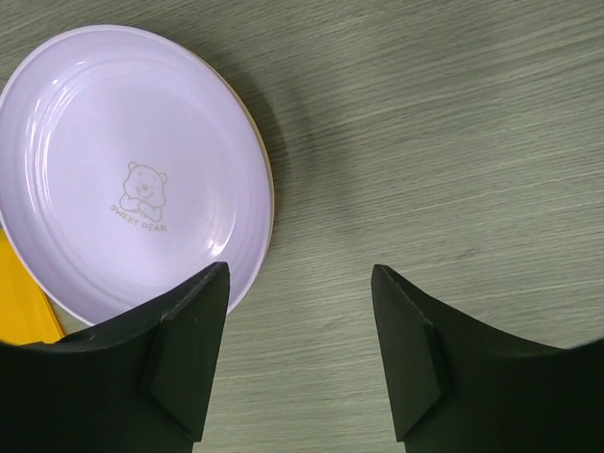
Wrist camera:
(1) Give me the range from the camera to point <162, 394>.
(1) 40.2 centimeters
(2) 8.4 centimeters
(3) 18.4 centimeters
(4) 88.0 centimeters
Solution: (2) 8.4 centimeters
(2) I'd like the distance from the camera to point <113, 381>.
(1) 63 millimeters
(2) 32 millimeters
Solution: (1) 63 millimeters
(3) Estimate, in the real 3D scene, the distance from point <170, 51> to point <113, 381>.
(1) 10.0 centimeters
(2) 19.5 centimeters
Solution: (2) 19.5 centimeters
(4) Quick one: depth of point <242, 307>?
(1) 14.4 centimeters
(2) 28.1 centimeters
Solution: (2) 28.1 centimeters
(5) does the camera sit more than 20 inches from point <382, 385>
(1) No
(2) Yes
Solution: (1) No
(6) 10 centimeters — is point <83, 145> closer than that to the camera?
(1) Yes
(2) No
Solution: (2) No
